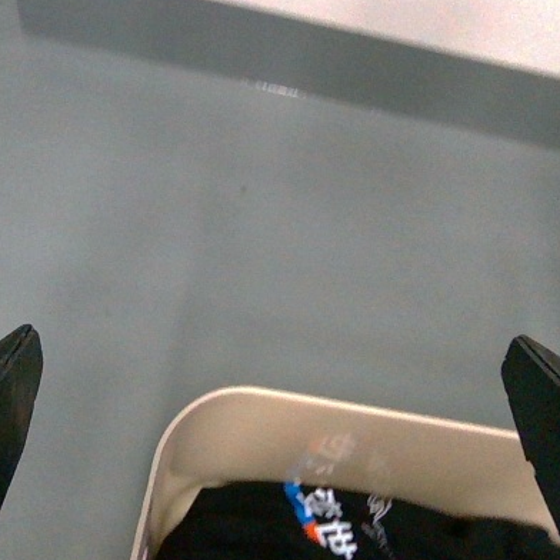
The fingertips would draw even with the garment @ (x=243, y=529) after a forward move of 18 centimeters.
